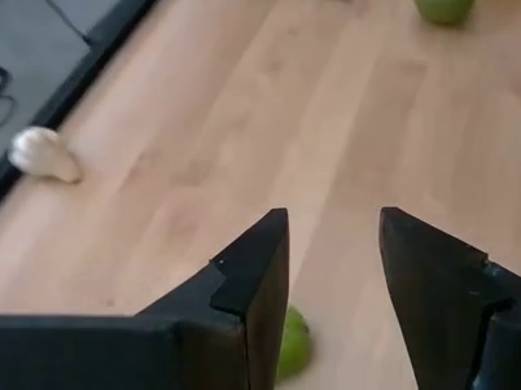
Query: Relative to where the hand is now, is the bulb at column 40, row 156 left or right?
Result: Left, judging by the image.
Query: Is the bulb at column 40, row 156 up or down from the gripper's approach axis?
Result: Move the gripper down.
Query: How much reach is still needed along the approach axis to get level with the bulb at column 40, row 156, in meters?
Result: That'd be 0.261 m.
